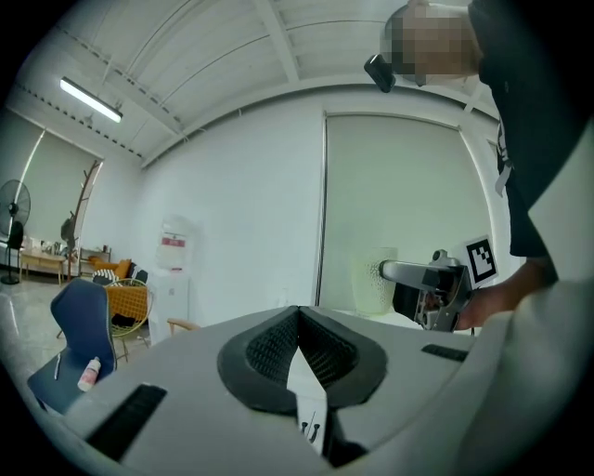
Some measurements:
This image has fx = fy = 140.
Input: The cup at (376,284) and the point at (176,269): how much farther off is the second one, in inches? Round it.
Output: 30 inches
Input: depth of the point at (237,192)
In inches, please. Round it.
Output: 41 inches
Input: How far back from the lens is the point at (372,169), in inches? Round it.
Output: 38 inches
